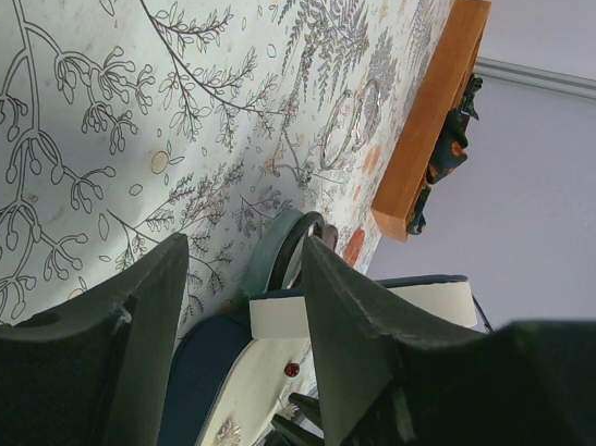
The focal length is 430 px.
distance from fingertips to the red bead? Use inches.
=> 8.0 inches
